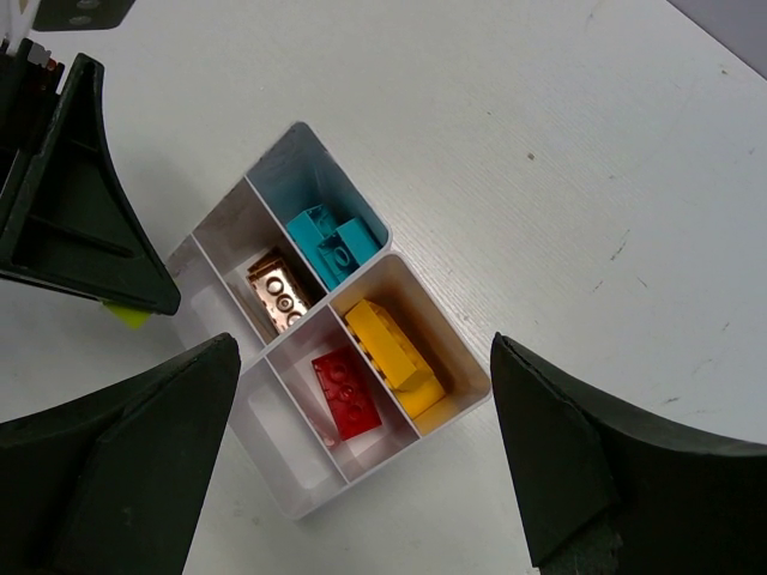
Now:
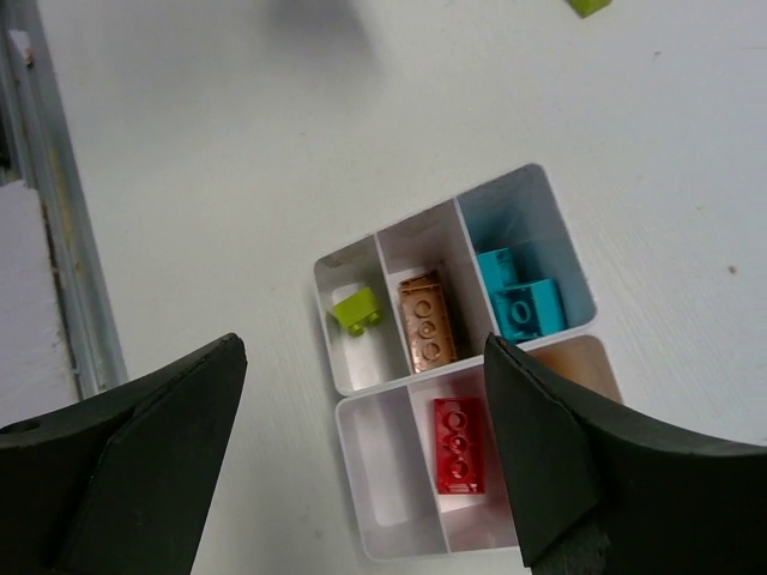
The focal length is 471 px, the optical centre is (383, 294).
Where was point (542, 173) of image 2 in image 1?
[308, 128]
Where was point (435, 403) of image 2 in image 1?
[314, 363]
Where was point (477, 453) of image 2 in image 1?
[365, 393]
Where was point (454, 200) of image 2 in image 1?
[246, 179]
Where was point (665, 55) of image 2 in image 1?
out of view
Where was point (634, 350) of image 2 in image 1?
[473, 253]
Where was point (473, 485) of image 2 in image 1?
[370, 422]
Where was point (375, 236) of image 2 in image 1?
[193, 236]
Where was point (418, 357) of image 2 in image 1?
[284, 329]
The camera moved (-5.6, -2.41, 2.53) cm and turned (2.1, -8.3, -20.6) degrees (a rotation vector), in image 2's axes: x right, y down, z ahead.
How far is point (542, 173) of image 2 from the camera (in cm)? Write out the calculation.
In image 1: (308, 128)
Lens distortion: small
Without the rotation = (308, 128) rotated by (-2.1, 8.3, 20.6) degrees = (435, 144)
Shift in x = 435 - 542 = -107 px
Pixels from centre = 435 - 383 = 52 px
Depth = (focal length · move right - pixels from centre · move ahead) / shift = (471 · (-5.6) - 52 · 2.53) / (-107) = (-2637.6 - 131.56) / (-107) = -2769.16 / (-107) = 25.9 cm
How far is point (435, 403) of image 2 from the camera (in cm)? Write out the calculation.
In image 1: (314, 363)
Lens distortion: small
Without the rotation = (314, 363) rotated by (-2.1, 8.3, 20.6) degrees = (358, 363)
Shift in x = 358 - 435 = -77 px
Pixels from centre = 358 - 383 = -25 px
Depth = (focal length · move right - pixels from centre · move ahead) / shift = (471 · (-5.6) - (-25) · 2.53) / (-77) = (-2637.6 - (-63.25)) / (-77) = -2574.35 / (-77) = 33.4 cm
